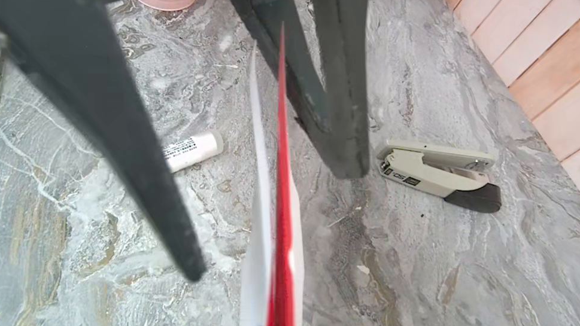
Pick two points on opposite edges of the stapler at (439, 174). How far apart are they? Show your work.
Real size: about 5.5 cm
Edge pixels: (437, 196), (443, 146)
Size in pixels = sqrt((443 - 437)^2 + (196 - 146)^2) = 50 px
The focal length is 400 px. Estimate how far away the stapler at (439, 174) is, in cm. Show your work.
Distance = focal length * real size / size in pixels = 400 * 5.5 / 50 = 44.0 cm
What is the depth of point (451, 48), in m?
0.677
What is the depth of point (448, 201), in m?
0.471
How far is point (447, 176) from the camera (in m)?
0.460
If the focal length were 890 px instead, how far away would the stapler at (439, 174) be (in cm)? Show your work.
Distance = focal length * real size / size in pixels = 890 * 5.5 / 50 = 97.9 cm
